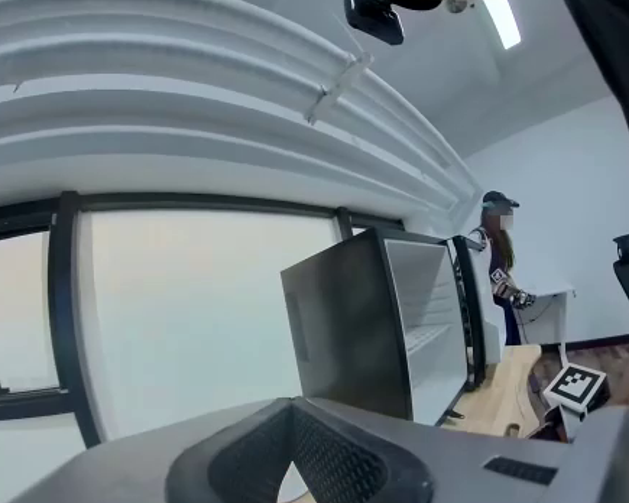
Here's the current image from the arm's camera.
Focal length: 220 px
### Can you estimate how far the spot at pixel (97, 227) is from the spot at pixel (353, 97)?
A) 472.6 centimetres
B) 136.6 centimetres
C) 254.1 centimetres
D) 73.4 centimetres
B

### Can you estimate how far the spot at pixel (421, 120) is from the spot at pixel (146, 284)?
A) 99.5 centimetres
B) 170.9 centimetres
B

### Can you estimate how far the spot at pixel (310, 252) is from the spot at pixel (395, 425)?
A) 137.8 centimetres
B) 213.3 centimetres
A

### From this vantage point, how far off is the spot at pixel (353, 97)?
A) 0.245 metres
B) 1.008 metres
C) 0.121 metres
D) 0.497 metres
B

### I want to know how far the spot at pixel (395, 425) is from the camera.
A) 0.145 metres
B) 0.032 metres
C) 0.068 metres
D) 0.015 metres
C

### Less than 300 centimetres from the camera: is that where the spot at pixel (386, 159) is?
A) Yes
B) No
A

